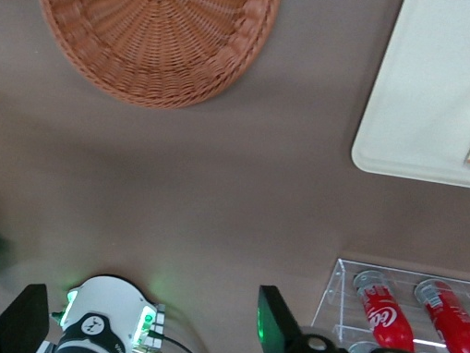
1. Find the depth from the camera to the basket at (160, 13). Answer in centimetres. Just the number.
46.8
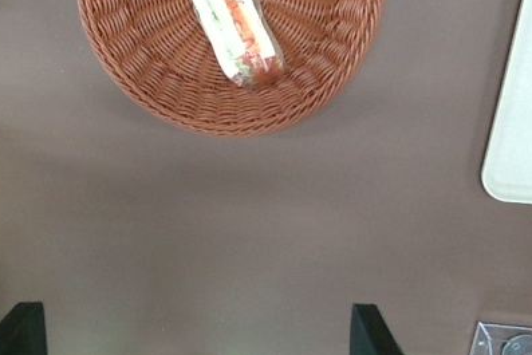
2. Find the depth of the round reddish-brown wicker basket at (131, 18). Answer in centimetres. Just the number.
54.5
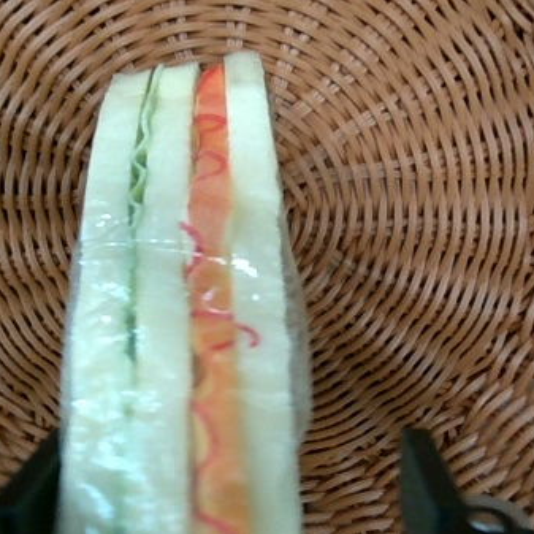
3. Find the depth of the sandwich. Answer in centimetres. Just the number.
13.3
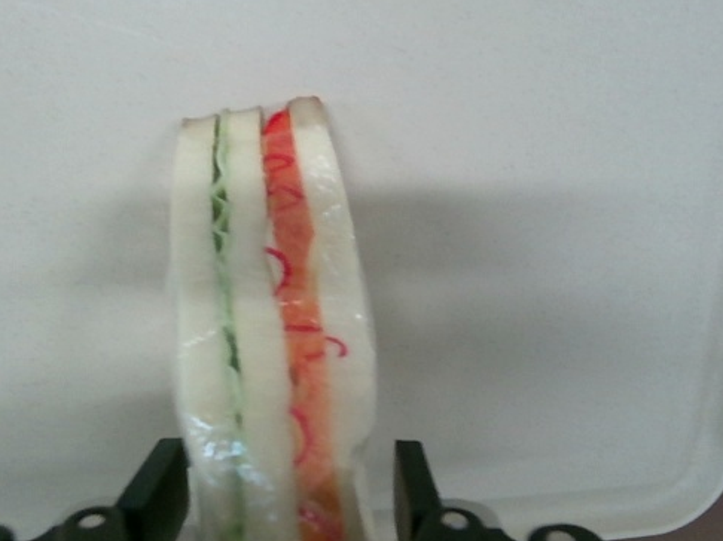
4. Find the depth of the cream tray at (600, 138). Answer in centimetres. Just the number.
20.8
